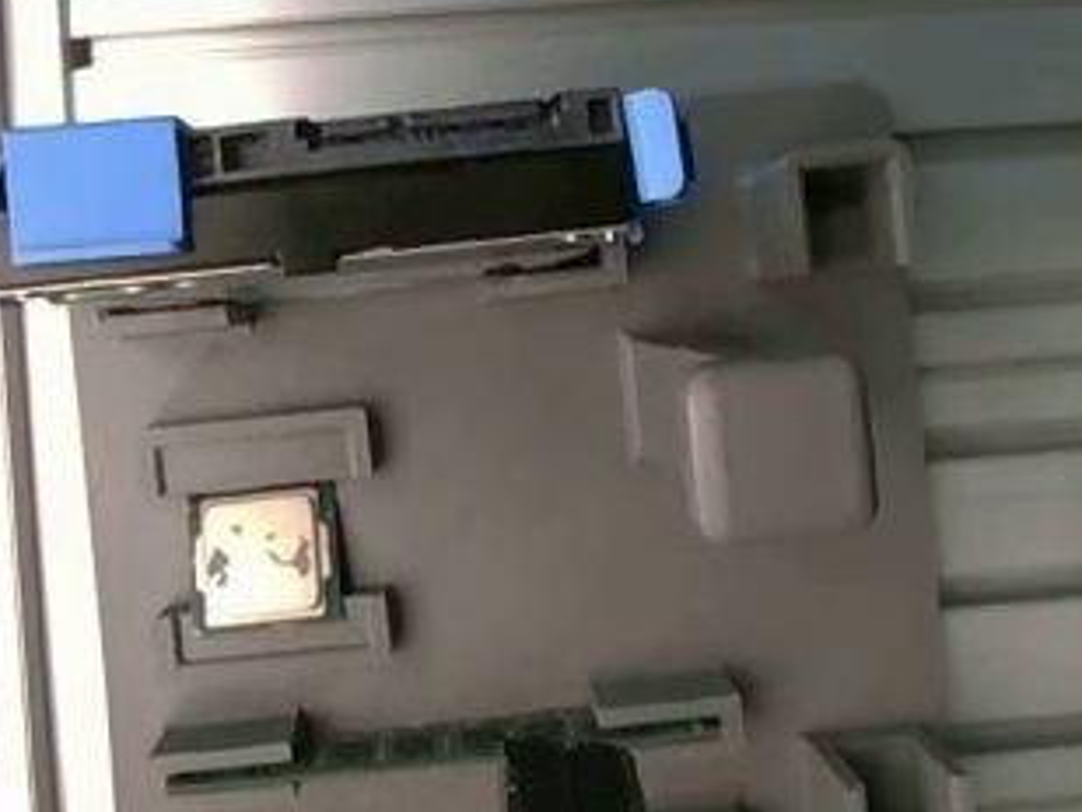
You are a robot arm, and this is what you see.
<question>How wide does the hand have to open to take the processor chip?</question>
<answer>3.4 centimetres.</answer>
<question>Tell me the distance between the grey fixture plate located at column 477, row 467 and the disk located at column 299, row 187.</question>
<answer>16.4 centimetres.</answer>
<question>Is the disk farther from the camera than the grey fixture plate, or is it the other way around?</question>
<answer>The grey fixture plate.</answer>
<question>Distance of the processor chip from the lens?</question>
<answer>35.1 centimetres.</answer>
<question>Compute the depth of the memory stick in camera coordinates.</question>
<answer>34.9 centimetres.</answer>
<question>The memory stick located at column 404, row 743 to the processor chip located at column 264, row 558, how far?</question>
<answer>5.9 centimetres.</answer>
